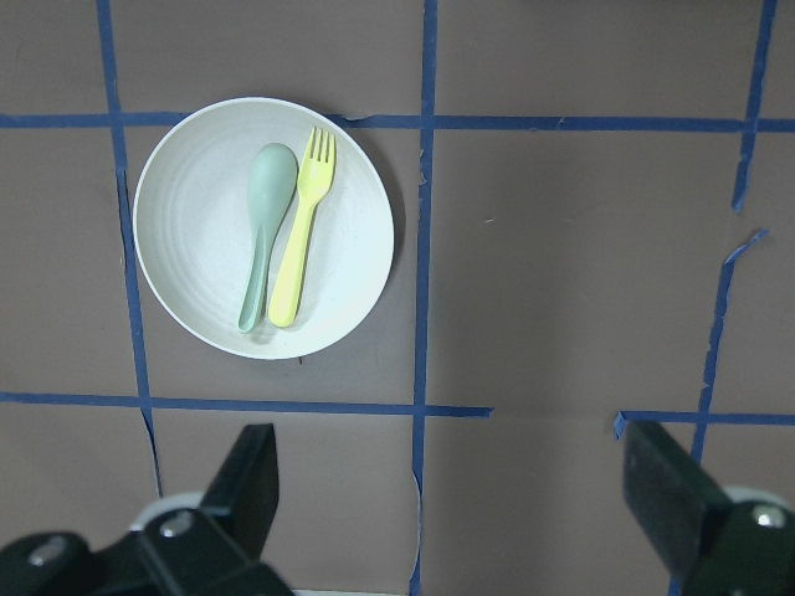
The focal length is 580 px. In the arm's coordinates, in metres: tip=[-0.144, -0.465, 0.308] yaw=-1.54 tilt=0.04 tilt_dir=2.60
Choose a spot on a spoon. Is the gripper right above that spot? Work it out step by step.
Spoon: pixel (275, 168)
Going straight down, the gripper lands at: (438, 252)
Gap right in the picture ~ -0.124 m
Gap up in the picture ~ 0.068 m
Picture right, in the arm's axes = (cos(yaw), sin(yaw)) = (cos(-1.54), sin(-1.54)) = (0.031, -1.000)
Picture up, in the arm's axes = (-sin(yaw), cos(yaw)) = (1.000, 0.031)
Move = gap right * picture right + gap up * picture up = -0.124 * (0.031, -1.000) + 0.068 * (1.000, 0.031) = (0.064, 0.126) m
Target = tip + move = (-0.144, -0.465) + (0.064, 0.126) = (-0.080, -0.339) m
Distance to move = sqrt(0.064**2 + 0.126**2) = 0.141 m
Lined up (within 0.02 m)? 0.141 >= 0.02, so no
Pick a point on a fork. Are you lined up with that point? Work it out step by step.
Fork: pixel (316, 174)
Going straight down, the gripper lands at: (438, 252)
Gap right in the picture ~ -0.093 m
Gap up in the picture ~ 0.062 m
Picture right, in the arm's axes = (cos(yaw), sin(yaw)) = (cos(-1.54), sin(-1.54)) = (0.031, -1.000)
Picture up, in the arm's axes = (-sin(yaw), cos(yaw)) = (1.000, 0.031)
Move = gap right * picture right + gap up * picture up = -0.093 * (0.031, -1.000) + 0.062 * (1.000, 0.031) = (0.059, 0.095) m
Target = tip + move = (-0.144, -0.465) + (0.059, 0.095) = (-0.085, -0.370) m
Distance to move = sqrt(0.059**2 + 0.095**2) = 0.112 m
Lined up (within 0.02 m)? 0.112 >= 0.02, so no
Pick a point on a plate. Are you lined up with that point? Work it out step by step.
Plate: pixel (191, 229)
Going straight down, the gripper lands at: (438, 252)
Gap right in the picture ~ -0.197 m
Gap up in the picture ~ 0.021 m
Picture right, in the arm's axes = (cos(yaw), sin(yaw)) = (cos(-1.54), sin(-1.54)) = (0.031, -1.000)
Picture up, in the arm's axes = (-sin(yaw), cos(yaw)) = (1.000, 0.031)
Move = gap right * picture right + gap up * picture up = -0.197 * (0.031, -1.000) + 0.021 * (1.000, 0.031) = (0.015, 0.198) m
Target = tip + move = (-0.144, -0.465) + (0.015, 0.198) = (-0.129, -0.267) m
Distance to move = sqrt(0.015**2 + 0.198**2) = 0.199 m
Lined up (within 0.02 m)? 0.199 >= 0.02, so no
